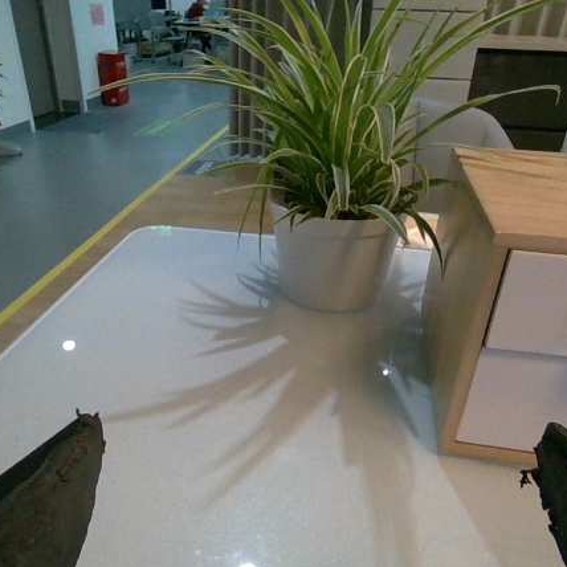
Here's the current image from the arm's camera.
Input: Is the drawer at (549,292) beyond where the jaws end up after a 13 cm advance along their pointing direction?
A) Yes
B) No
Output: A) Yes
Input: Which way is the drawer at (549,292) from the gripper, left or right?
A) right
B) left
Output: A) right
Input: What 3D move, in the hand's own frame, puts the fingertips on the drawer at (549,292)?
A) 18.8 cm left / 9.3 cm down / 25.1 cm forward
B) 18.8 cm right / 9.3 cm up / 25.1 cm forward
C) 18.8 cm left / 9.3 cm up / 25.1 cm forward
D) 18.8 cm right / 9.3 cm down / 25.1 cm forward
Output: D) 18.8 cm right / 9.3 cm down / 25.1 cm forward
